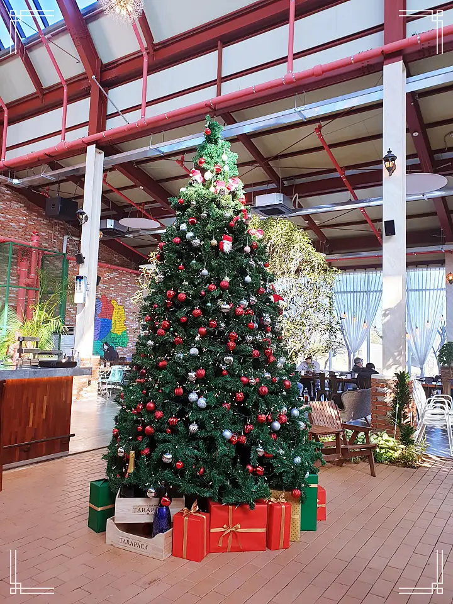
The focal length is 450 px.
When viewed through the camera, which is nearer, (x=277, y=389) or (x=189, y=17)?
(x=277, y=389)

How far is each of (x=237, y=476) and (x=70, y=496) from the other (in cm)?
167

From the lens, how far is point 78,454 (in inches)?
196

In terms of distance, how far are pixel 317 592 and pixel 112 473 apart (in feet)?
4.80

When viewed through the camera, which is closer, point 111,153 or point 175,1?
point 175,1

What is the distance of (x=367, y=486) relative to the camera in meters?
4.25

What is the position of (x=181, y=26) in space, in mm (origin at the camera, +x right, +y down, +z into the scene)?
(-799, -4889, 8062)

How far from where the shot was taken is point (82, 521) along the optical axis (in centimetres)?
315

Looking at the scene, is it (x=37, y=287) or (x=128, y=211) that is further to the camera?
(x=128, y=211)

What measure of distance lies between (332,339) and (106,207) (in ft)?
27.6

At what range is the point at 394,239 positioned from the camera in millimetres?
5867

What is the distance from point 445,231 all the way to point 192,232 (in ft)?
33.9

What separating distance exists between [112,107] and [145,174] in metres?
2.24

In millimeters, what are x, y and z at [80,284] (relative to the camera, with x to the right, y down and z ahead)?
(-2778, -342, 8656)

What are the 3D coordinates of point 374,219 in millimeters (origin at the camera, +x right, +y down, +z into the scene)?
(3928, -2193, 12031)

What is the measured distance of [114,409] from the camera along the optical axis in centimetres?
838

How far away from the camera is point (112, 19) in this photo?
27.3ft

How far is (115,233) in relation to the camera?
11930 millimetres

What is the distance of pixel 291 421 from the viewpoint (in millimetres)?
3162

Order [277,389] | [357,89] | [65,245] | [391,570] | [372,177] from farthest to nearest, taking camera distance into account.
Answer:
[65,245] → [372,177] → [357,89] → [277,389] → [391,570]

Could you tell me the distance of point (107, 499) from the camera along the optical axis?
2969mm

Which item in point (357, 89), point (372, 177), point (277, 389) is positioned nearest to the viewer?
point (277, 389)

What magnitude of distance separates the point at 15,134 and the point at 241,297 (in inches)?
394
